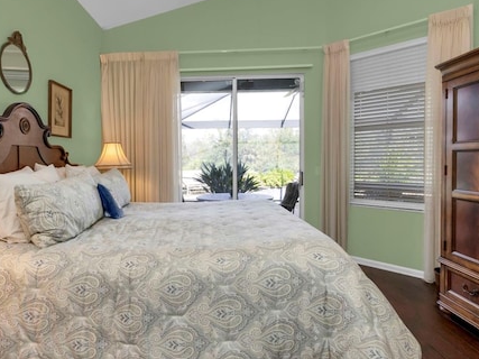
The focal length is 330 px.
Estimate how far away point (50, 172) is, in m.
2.50
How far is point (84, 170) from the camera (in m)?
2.67
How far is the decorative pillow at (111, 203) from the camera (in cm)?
235.4
